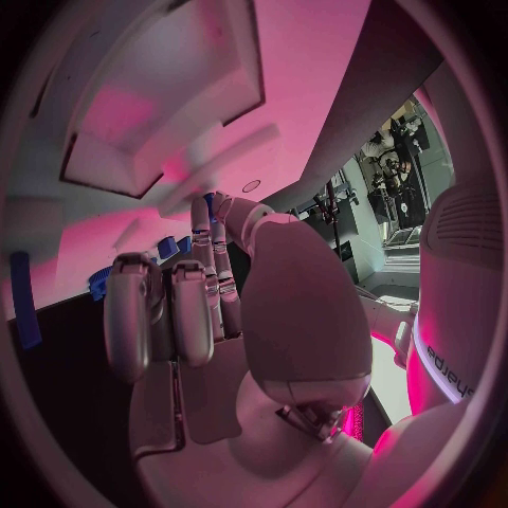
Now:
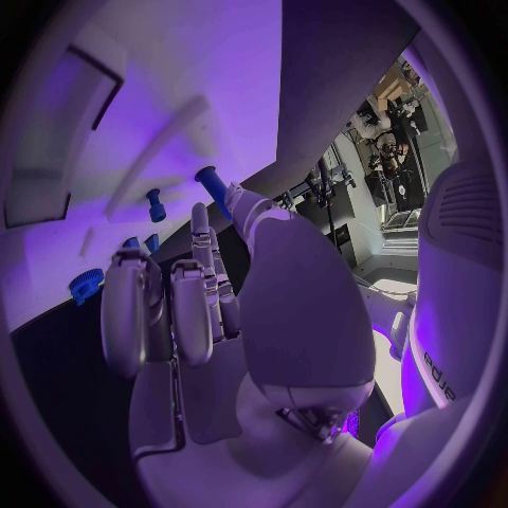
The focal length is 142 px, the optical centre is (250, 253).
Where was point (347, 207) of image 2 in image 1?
[351, 224]
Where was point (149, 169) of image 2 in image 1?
[218, 173]
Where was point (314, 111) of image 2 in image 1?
[337, 141]
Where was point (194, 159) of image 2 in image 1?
[250, 172]
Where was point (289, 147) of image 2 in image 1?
[311, 169]
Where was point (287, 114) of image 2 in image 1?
[317, 143]
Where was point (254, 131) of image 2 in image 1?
[294, 155]
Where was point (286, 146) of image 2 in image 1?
[309, 168]
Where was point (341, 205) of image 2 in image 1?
[344, 222]
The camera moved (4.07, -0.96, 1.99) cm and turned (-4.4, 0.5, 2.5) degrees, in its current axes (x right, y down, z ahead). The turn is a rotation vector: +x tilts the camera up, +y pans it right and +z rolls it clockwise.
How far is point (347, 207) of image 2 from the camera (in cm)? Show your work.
Match in image 1: (351, 224)
Lens distortion: too large to triangulate
Depth by eye ≈ 119.0 cm
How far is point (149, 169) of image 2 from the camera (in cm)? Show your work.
Match in image 1: (218, 173)
Lens distortion: too large to triangulate
Depth by eye ≈ 7.5 cm
